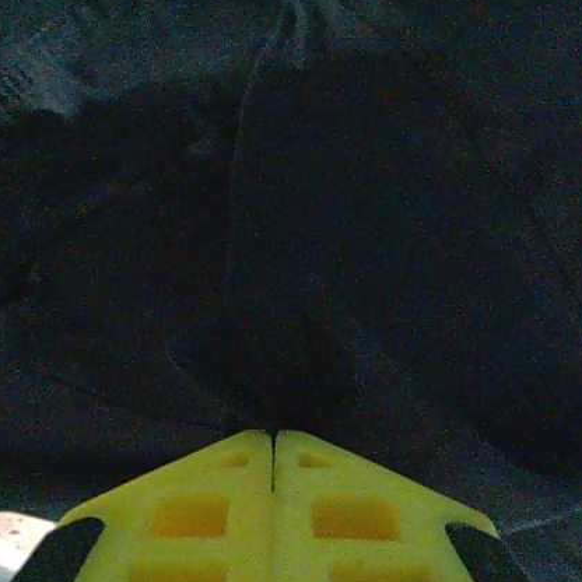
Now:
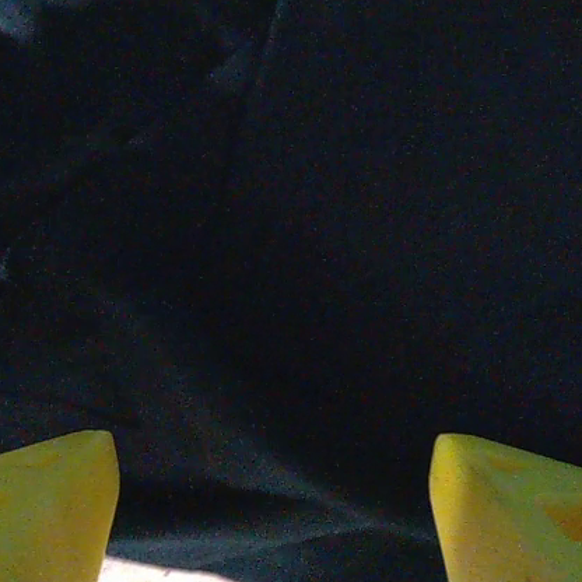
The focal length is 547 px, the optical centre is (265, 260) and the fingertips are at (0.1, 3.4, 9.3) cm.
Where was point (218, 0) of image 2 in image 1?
[197, 102]
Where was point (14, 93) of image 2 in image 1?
[56, 152]
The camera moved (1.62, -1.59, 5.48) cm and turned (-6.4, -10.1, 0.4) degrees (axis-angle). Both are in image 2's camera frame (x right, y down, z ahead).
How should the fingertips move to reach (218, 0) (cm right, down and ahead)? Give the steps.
In image 1: (197, 102)
Lens distortion: small
Corrected for the turn = (197, 102) rotated by (6.4, 10.1, -0.4) degrees = (292, 35)
Shift in x = 292 - 218 = 74 px
Pixels from centre = 292 - 265 = 27 px
Depth = (focal length * move right - pixels from centre * move ahead) / shift = (547 * 1.62 - 27 * 5.48) / 74 = (886.14 - 147.96) / 74 = 738.18 / 74 = 10.0 cm
Right of the camera = (x - centre x) * depth / focal length = (218 - 265) * 10.0 / 547 = -0.9 cm
Down from the camera = (y - centre y) * depth / focal length = (0 - 260) * 10.0 / 547 = -4.8 cm
From the fingertips = (right, down, depth) - fingertips = (-0.9, -4.8, 10.0) - (0.1, 3.4, 9.3) = (-1.0, -8.2, 0.7) cm
Would closing now pinch that exact spot? no
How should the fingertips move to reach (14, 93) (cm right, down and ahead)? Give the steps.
In image 1: (56, 152)
Lens distortion: small
Corrected for the turn = (56, 152) rotated by (6.4, 10.1, -0.4) degrees = (156, 95)
Shift in x = 156 - 14 = 142 px
Pixels from centre = 156 - 265 = -109 px
Depth = (focal length * move right - pixels from centre * move ahead) / shift = (547 * 1.62 - (-109) * 5.48) / 142 = (886.14 - (-597.32)) / 142 = 1483.46 / 142 = 10.4 cm
Right of the camera = (x - centre x) * depth / focal length = (14 - 265) * 10.4 / 547 = -4.8 cm
Down from the camera = (y - centre y) * depth / focal length = (93 - 260) * 10.4 / 547 = -3.2 cm
From the fingertips = (right, down, depth) - fingertips = (-4.8, -3.2, 10.4) - (0.1, 3.4, 9.3) = (-4.9, -6.6, 1.1) cm
Would closing now pinch that exact spot? no
